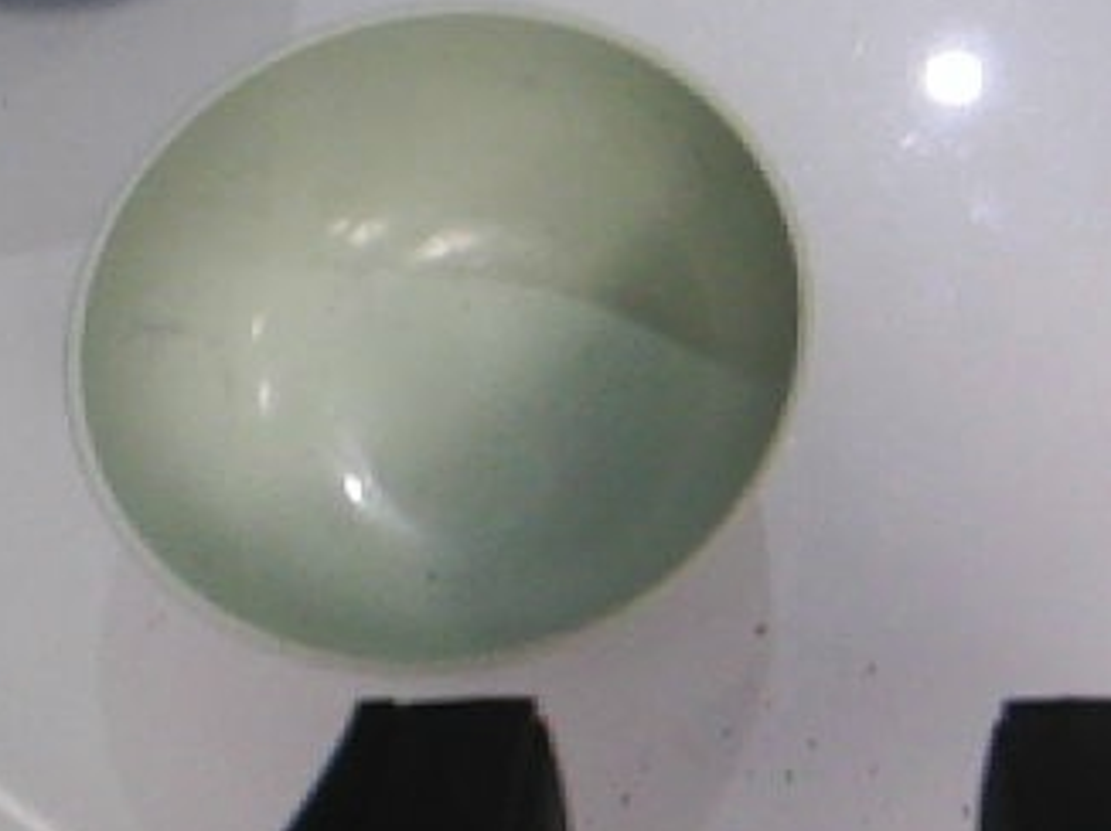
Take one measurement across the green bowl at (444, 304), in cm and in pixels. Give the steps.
Actual span ≈ 12.7 cm
Edges: (73, 338), (799, 338)
Span in the image = 799 − 73 = 726 px
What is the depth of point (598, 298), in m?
0.347
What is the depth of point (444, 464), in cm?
34.1
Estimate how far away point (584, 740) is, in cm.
33.0
